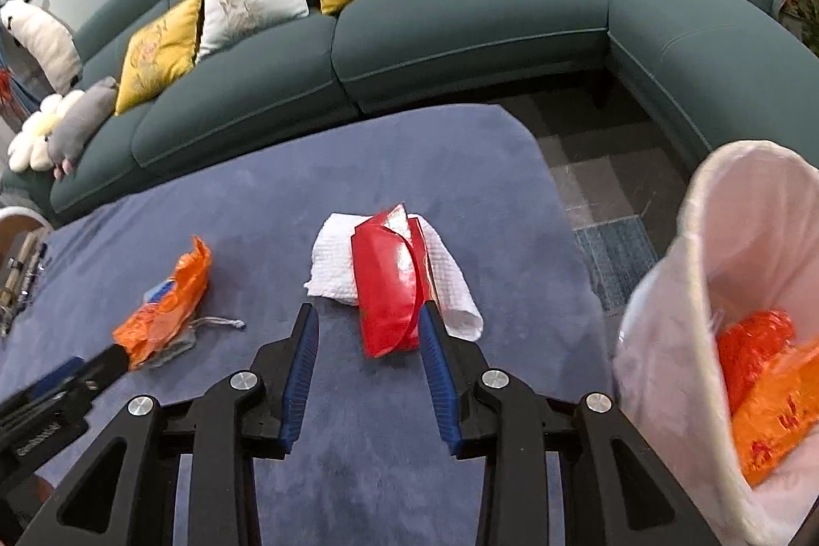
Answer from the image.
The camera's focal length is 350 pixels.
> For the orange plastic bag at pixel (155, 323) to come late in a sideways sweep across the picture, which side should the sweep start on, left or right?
right
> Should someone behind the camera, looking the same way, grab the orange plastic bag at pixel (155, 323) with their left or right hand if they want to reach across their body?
right
